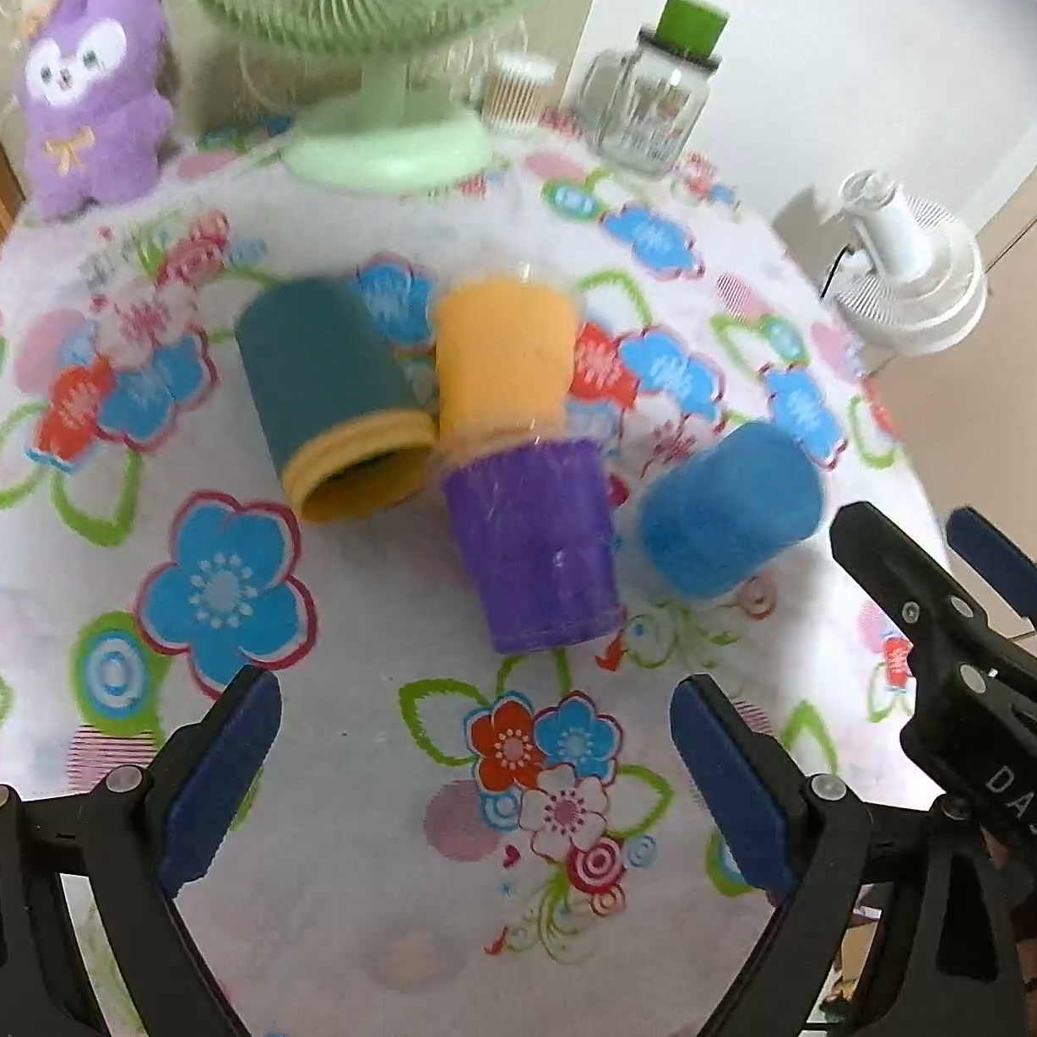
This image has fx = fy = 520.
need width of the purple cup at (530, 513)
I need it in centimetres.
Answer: 5.6 cm.
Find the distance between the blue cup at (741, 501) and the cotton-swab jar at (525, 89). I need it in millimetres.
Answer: 406 mm.
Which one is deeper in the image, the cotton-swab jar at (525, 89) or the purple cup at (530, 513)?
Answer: The cotton-swab jar.
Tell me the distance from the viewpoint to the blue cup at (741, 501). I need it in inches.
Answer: 6.9 in.
